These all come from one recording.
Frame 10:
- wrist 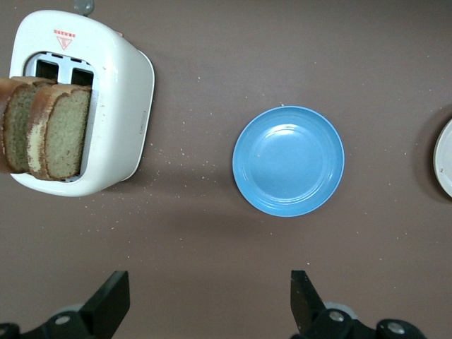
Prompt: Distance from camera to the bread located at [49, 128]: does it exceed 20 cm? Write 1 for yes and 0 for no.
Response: 1

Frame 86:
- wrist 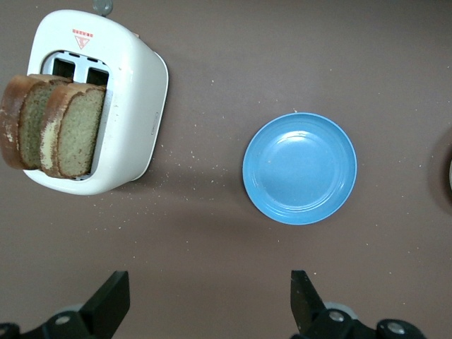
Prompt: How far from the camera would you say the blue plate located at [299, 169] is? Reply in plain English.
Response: The distance between the lens and the blue plate located at [299, 169] is 49.3 cm.

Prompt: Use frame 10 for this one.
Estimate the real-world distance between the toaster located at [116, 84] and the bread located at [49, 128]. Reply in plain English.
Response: The distance of the toaster located at [116, 84] from the bread located at [49, 128] is about 9.5 cm.

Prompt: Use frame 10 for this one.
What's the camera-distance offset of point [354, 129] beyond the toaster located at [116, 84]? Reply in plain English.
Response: The depth of point [354, 129] exceeds that of the toaster located at [116, 84] by 17.5 cm.

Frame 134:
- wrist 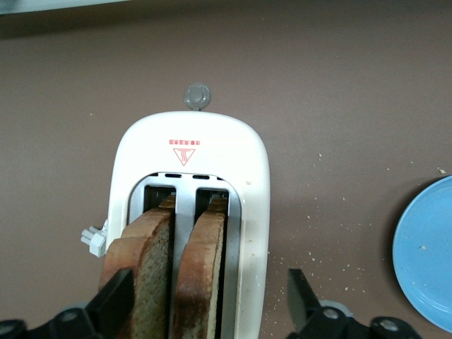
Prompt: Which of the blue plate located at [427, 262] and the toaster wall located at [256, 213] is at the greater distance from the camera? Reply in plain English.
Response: Out of the blue plate located at [427, 262] and the toaster wall located at [256, 213], the one further from the camera is the blue plate.

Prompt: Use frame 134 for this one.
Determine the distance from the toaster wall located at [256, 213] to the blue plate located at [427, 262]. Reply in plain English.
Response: A straight line from the toaster wall located at [256, 213] to the blue plate located at [427, 262] would be 27.8 cm long.

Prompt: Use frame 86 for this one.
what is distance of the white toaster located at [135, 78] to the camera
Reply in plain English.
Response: The camera is separated from the white toaster located at [135, 78] by 33.0 cm.

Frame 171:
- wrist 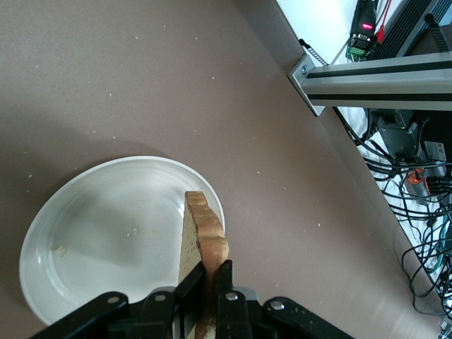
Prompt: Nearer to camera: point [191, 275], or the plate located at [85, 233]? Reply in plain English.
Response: From the camera's viewpoint, the closer of point [191, 275] and the plate located at [85, 233] is point [191, 275].

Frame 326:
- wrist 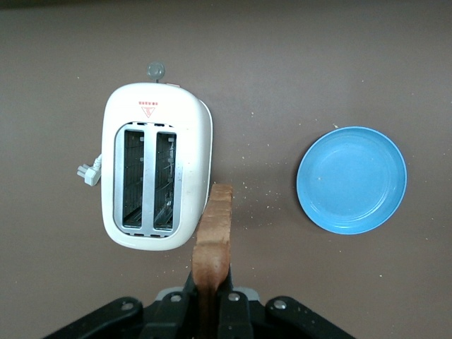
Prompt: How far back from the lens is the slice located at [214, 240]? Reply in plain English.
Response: The camera depth at the slice located at [214, 240] is 13.4 cm.

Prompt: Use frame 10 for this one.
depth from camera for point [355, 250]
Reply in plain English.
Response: Point [355, 250] is at a depth of 54.3 cm.

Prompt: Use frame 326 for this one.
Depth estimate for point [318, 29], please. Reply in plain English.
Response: Point [318, 29] sits 47.8 cm from the camera.

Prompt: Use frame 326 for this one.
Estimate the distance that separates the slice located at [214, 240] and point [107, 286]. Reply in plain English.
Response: In the real scene, the slice located at [214, 240] and point [107, 286] are separated by 51.3 cm, point to point.

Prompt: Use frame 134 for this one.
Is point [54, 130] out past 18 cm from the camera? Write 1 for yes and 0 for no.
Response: 1

